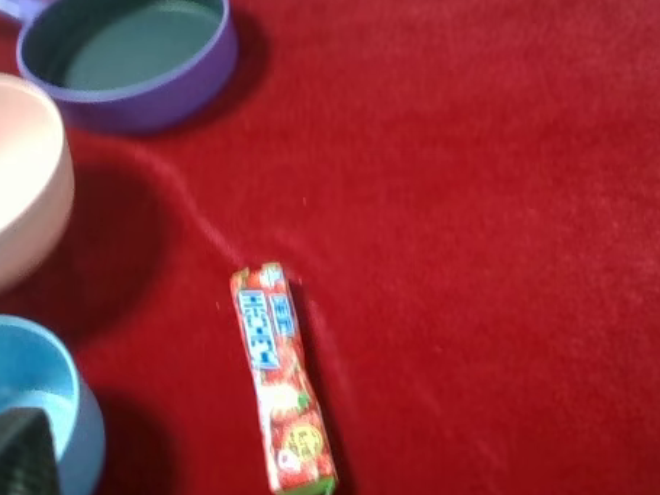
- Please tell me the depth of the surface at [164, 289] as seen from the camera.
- Approx. 50.6 centimetres
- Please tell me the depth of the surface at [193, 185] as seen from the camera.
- Approx. 55.2 centimetres
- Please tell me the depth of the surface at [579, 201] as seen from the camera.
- Approx. 49.6 centimetres
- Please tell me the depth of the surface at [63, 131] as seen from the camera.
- Approx. 49.1 centimetres
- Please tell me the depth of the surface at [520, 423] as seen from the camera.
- Approx. 42.1 centimetres
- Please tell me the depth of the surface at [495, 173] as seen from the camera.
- Approx. 51.8 centimetres
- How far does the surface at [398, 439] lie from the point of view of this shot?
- Approx. 42.6 centimetres
